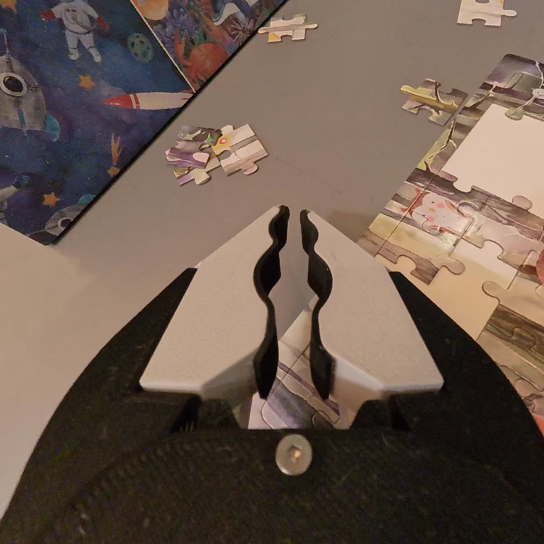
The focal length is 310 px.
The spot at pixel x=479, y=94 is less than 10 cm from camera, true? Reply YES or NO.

NO.

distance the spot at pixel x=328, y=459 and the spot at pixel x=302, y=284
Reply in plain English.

Straight line: 12.2 cm.

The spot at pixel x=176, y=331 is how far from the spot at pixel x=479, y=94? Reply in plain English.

They're about 24.0 cm apart.

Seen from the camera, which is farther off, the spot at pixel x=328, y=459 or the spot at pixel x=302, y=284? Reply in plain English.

The farther one is the spot at pixel x=302, y=284.

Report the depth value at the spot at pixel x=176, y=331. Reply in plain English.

Maybe 8.0 cm.

